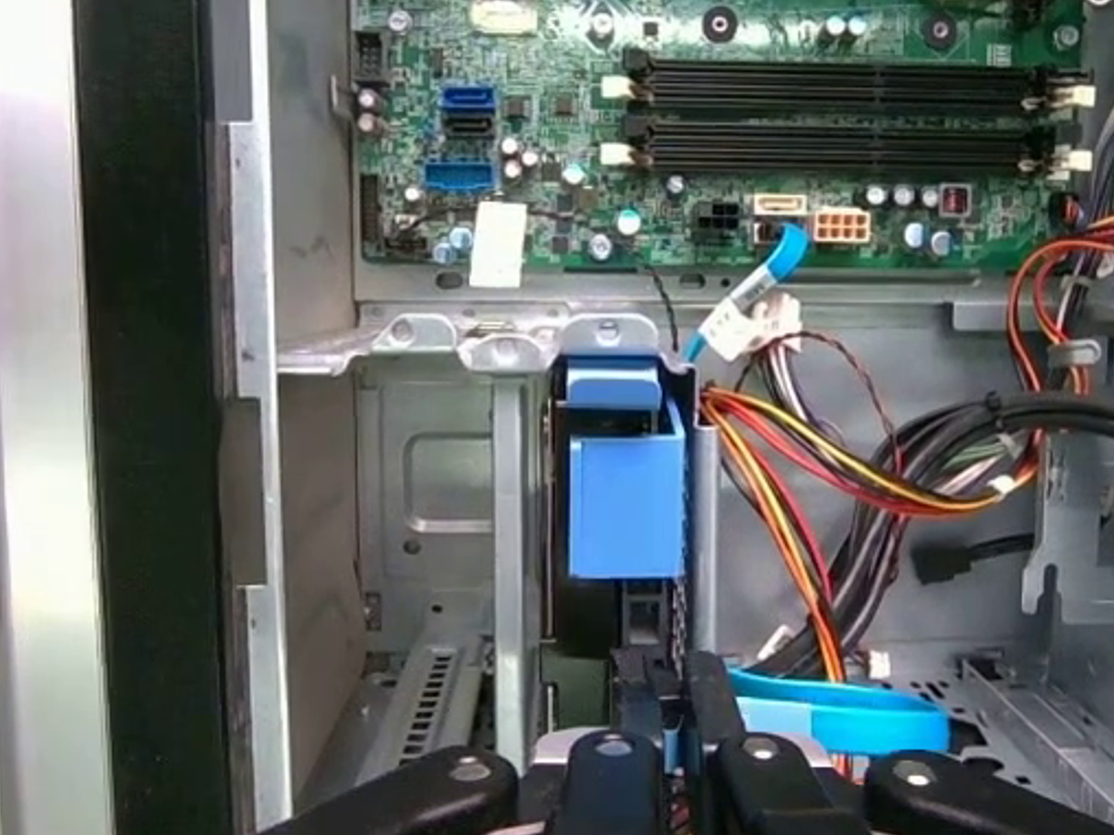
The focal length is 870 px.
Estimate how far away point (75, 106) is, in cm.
13.3
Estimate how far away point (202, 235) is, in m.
0.14
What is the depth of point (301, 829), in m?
0.09
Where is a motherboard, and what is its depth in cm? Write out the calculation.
Position in the image: (783, 64)
Endpoints: (354, 44), (1080, 44)
Apparent size = 1080 - 354 = 726 px
Actual size ≈ 24.4 cm
Distance from the camera = focal length × actual size / apparent size = 870 × 24.4 / 726 = 29.2 cm
